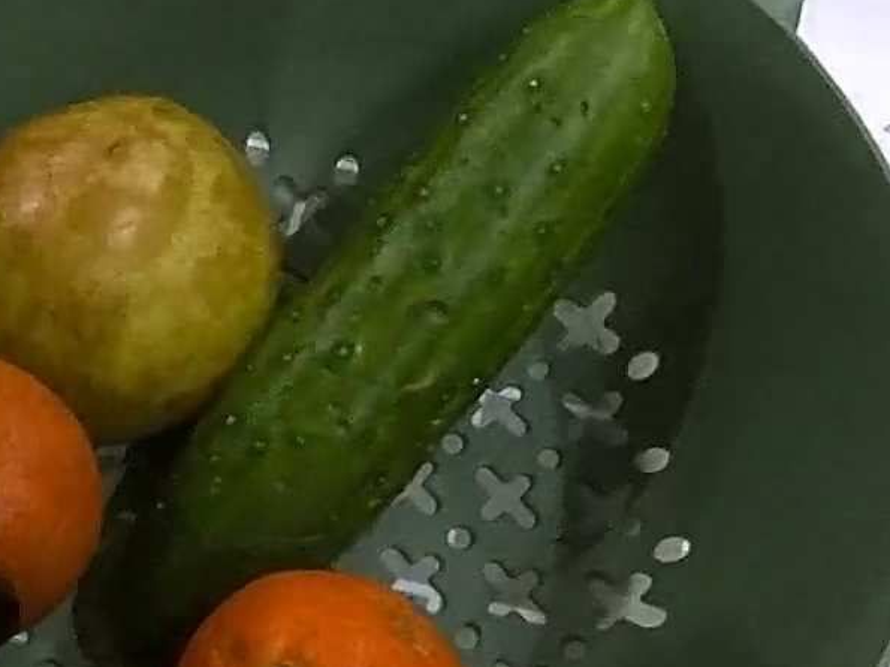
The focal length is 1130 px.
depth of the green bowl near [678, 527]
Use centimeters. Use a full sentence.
The depth of the green bowl near [678, 527] is 21.3 cm.

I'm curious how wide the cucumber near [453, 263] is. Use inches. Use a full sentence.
The estimated width of the cucumber near [453, 263] is 1.4 in.

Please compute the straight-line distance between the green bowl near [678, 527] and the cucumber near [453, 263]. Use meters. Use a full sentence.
In the real scene, the green bowl near [678, 527] and the cucumber near [453, 263] are separated by 0.072 m, point to point.

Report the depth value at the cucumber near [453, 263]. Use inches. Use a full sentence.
In camera coordinates, the cucumber near [453, 263] has a depth of 7.3 in.

